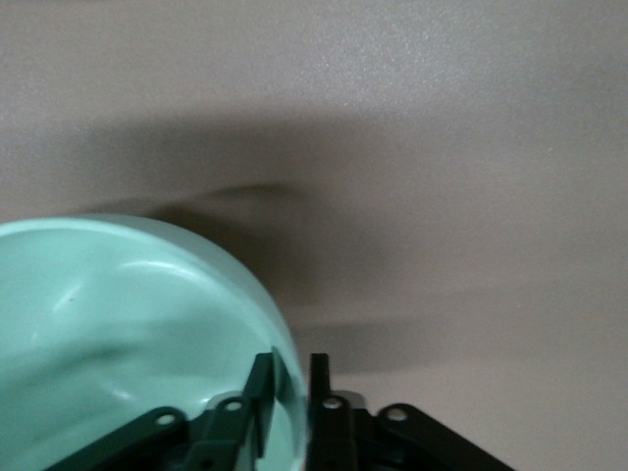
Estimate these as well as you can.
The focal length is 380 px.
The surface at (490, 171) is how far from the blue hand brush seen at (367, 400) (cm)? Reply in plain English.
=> I don't see a blue hand brush.
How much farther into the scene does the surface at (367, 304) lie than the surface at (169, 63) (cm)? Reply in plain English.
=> Roughly 2.9cm farther from the camera.
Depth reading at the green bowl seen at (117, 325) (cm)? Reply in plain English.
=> It's 15.9cm away.
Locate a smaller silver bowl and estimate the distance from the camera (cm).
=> No smaller silver bowl in view, so I can't say.
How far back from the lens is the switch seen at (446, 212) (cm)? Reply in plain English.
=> This photo doesn't show any switch.
